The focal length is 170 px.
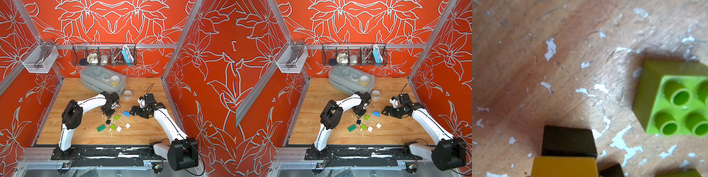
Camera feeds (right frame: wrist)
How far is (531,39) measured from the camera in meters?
0.084

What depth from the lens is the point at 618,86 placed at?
0.341 ft

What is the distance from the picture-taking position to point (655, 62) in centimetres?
9.6

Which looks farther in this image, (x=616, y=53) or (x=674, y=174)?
(x=674, y=174)

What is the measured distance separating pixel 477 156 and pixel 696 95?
0.136m

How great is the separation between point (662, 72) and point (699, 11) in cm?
3.5

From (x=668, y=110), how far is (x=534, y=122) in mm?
74

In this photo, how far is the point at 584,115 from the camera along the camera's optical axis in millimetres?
109

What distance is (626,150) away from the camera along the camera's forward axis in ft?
0.420

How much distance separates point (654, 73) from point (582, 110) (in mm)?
44

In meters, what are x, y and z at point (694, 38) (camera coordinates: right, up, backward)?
(0.052, 0.024, -0.099)

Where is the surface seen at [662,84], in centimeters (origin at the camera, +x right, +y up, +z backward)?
(3.2, 0.2, -8.6)

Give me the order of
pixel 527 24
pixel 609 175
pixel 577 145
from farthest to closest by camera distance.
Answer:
pixel 609 175 → pixel 577 145 → pixel 527 24

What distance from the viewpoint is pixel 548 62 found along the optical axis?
90mm

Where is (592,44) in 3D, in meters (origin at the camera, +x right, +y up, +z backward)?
(0.001, 0.021, -0.091)

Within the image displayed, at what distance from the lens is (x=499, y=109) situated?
0.097 meters

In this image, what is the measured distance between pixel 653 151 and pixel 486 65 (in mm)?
123

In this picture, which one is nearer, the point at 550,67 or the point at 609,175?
the point at 550,67

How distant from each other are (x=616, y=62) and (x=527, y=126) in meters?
0.065

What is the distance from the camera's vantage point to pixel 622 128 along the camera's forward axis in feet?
0.390

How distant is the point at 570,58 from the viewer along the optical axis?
0.300ft

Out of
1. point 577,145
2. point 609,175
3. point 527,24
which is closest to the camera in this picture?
point 527,24

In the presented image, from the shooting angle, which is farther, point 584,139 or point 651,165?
point 651,165
